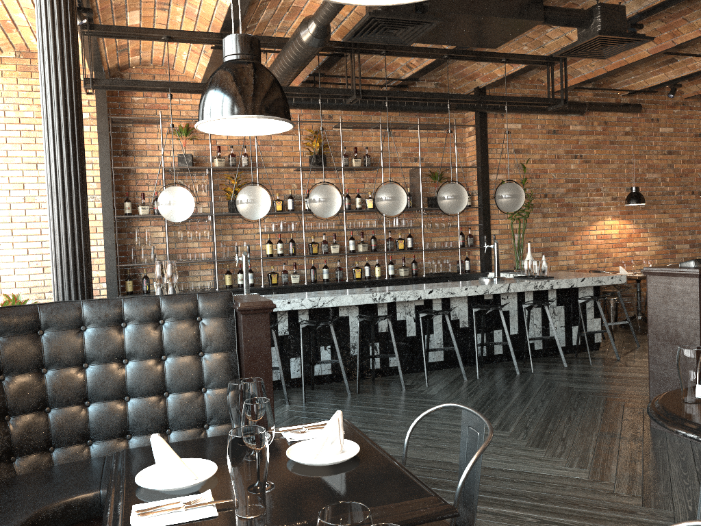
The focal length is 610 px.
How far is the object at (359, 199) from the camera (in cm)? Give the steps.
Edge pixels: (359, 189), (358, 210)
Real size ≈ 27.6 cm
Size in the image = √((359 − 358)² + (210 − 189)²) = 21 px
Distance from the camera = focal length × real size ÷ size in the image = 610 × 27.6 ÷ 21 = 801.7 cm
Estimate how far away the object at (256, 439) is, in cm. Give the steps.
Edge pixels: (254, 397), (261, 493)
Real size ≈ 26.8 cm
Size in the image = √((261 − 254)² + (493 − 397)²) = 96 px
Distance from the camera = focal length × real size ÷ size in the image = 610 × 26.8 ÷ 96 = 170.3 cm
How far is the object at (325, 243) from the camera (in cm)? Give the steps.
Edge pixels: (324, 233), (324, 254)
Real size ≈ 28.6 cm
Size in the image = 254 − 233 = 21 px
Distance from the camera = focal length × real size ÷ size in the image = 610 × 28.6 ÷ 21 = 830.8 cm
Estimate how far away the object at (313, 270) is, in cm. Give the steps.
Edge pixels: (313, 260), (315, 283)
Real size ≈ 30.2 cm
Size in the image = √((315 − 313)² + (283 − 260)²) = 23 px
Distance from the camera = focal length × real size ÷ size in the image = 610 × 30.2 ÷ 23 = 801.0 cm
